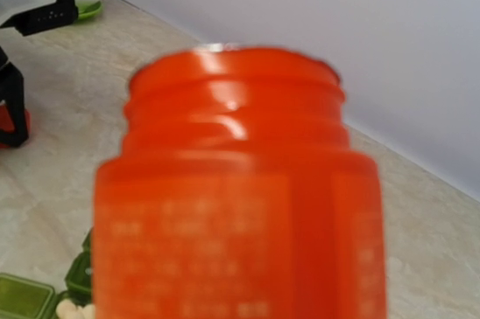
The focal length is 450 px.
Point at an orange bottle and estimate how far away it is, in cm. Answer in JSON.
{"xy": [238, 234], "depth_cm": 5.5}
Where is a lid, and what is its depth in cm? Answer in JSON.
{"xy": [10, 297], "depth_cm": 23.3}
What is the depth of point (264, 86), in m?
0.066
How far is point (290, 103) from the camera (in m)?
0.066
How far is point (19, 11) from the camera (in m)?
0.304
